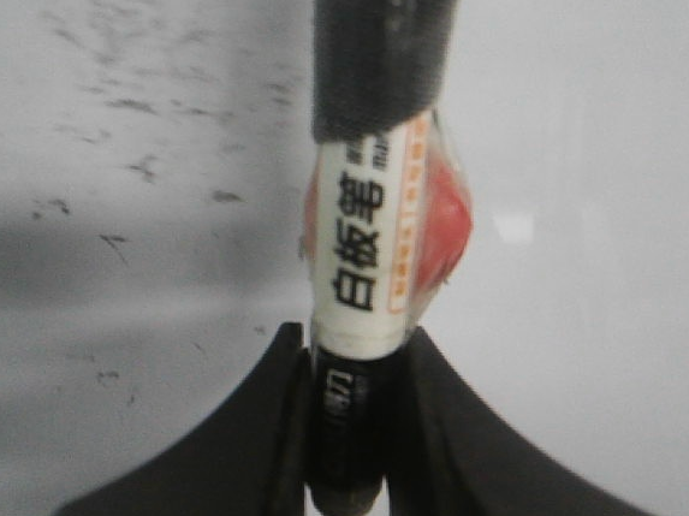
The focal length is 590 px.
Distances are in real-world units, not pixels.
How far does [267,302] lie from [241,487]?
0.105 meters

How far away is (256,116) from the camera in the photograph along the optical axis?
0.429 ft

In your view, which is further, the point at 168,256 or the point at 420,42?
the point at 168,256

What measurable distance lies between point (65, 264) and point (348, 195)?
0.101 meters

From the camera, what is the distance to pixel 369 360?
0.315 ft

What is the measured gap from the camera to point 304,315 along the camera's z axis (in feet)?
0.567

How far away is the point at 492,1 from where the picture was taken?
119 millimetres

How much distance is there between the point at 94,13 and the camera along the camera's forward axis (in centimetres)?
11.5

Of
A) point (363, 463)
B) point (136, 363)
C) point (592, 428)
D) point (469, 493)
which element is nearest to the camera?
point (469, 493)

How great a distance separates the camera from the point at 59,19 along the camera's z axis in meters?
0.116

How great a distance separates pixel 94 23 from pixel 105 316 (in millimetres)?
82

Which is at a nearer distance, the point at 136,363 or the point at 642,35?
the point at 642,35

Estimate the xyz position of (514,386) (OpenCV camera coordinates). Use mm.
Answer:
(58, 44, 203)

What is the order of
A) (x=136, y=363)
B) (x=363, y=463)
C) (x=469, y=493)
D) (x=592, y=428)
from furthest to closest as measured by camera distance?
1. (x=592, y=428)
2. (x=136, y=363)
3. (x=363, y=463)
4. (x=469, y=493)

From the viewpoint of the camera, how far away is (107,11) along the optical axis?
0.115m

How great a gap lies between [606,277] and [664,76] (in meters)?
0.061

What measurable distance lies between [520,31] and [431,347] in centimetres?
7.0

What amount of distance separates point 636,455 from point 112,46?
23.8 cm

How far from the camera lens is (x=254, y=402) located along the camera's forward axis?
3.45 inches

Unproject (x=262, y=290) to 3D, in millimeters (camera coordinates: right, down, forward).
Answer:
(-23, 9, 165)

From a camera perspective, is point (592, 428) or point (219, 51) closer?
point (219, 51)

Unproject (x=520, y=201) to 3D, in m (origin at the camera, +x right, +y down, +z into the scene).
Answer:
(0.045, -0.015, 0.152)

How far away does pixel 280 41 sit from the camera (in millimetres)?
121
